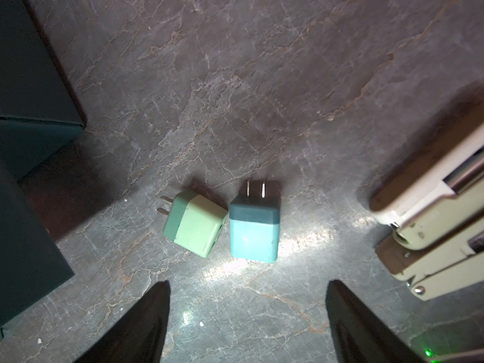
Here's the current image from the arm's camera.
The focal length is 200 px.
- The beige stapler — how much sideways and how much up or down to line up? Don't use digits.
- thirteen centimetres right and two centimetres up
- What left-right shift would put the TCP in line with the green plug at column 195, row 221? Don't use digits.
- four centimetres left
- How far does the TCP still need to travel forward to reach the level of the green plug at column 195, row 221? Don't use digits.
- eight centimetres
- Would a 9 centimetres advance of the TCP along its approach vector fall short of the beige stapler? (yes/no)
- no
- Determine whether the gripper is lined up with the teal-blue plug at column 253, row 213 to a tolerance of 2 centimetres. (yes/no)
- yes
